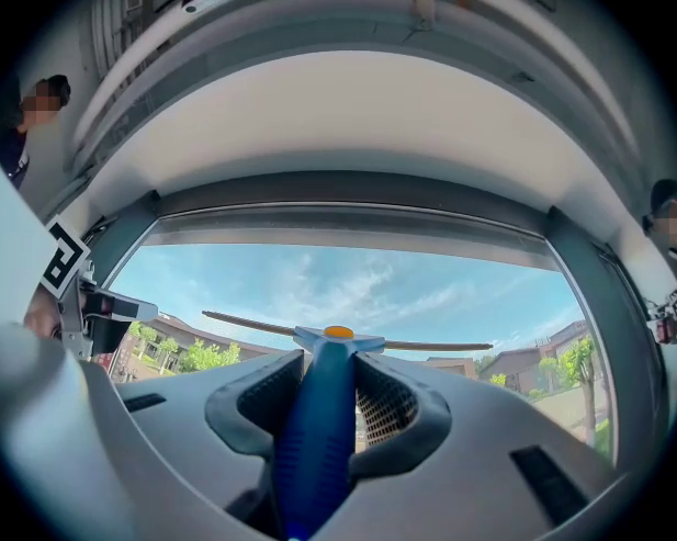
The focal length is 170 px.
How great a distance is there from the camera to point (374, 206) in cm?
43.5

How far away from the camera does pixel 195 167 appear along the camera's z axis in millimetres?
388

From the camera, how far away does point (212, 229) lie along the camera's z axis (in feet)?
1.800

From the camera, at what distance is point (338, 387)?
7.6 centimetres

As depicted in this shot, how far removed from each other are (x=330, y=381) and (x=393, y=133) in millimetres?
485

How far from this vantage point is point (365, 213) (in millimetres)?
456

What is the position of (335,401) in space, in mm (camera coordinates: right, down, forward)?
(-1, 65, 69)

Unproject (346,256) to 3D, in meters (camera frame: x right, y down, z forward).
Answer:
(0.024, -0.045, 0.515)

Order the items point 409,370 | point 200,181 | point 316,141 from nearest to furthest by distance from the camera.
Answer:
point 409,370, point 316,141, point 200,181

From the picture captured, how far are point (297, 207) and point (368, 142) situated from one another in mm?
260

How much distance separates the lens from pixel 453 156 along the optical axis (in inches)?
13.41

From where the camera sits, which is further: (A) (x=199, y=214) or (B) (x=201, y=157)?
(A) (x=199, y=214)

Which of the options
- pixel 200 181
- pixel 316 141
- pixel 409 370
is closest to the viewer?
pixel 409 370

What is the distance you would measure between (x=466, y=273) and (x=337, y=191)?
487 millimetres

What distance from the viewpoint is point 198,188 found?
1.478 ft

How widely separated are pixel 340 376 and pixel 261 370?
0.143 ft

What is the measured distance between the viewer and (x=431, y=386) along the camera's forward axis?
53 millimetres

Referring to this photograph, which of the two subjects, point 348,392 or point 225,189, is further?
point 225,189

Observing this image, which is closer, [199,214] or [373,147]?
[373,147]

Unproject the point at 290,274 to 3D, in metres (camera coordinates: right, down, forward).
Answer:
(-0.160, 0.015, 0.532)

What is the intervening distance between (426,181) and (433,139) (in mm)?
115

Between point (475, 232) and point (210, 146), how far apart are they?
87.1 cm

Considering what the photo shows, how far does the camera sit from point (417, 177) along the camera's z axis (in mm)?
407
